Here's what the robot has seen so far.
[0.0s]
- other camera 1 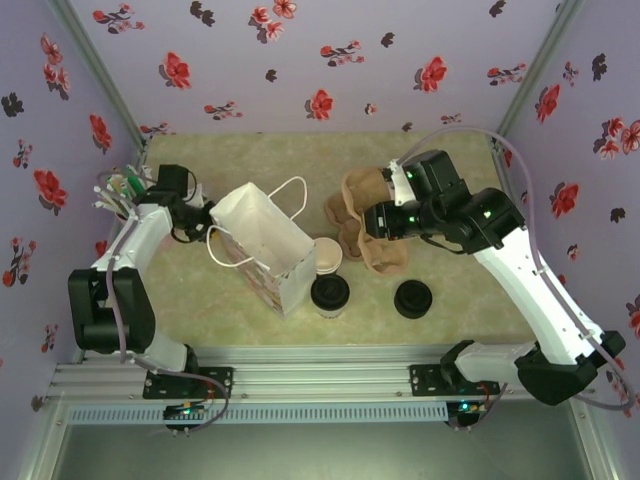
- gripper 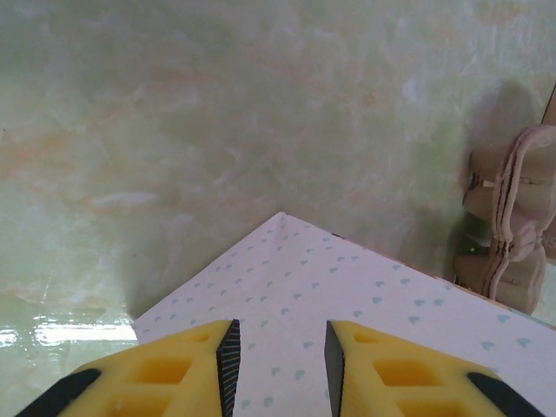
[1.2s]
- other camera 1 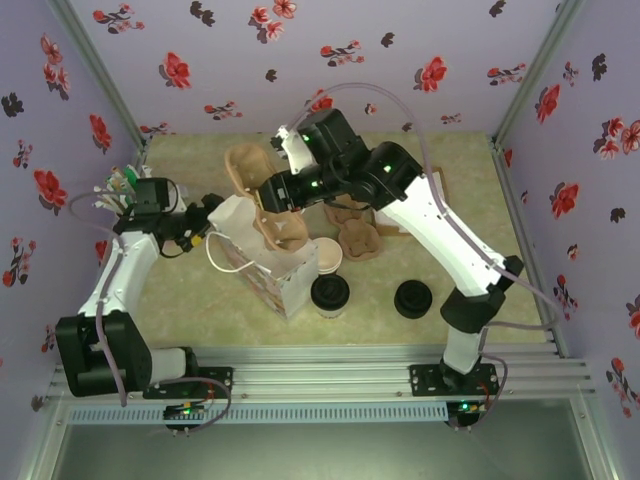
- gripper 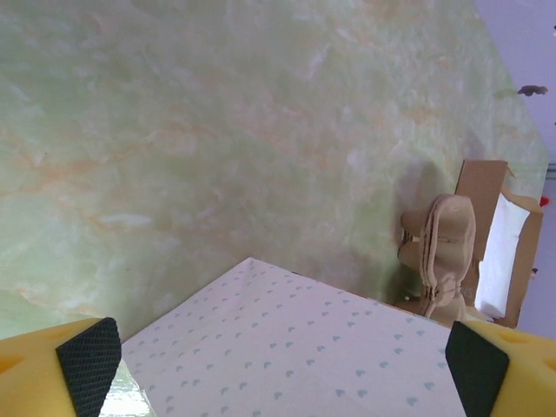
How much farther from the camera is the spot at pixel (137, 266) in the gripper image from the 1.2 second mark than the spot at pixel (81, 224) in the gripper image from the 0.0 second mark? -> 50 mm
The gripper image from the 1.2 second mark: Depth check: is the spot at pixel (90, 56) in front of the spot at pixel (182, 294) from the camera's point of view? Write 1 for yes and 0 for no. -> 1
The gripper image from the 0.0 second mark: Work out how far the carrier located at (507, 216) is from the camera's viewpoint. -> 287 mm
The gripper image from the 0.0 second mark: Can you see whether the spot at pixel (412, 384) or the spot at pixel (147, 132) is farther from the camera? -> The spot at pixel (147, 132)
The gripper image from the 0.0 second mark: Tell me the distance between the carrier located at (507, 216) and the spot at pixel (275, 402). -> 260 mm
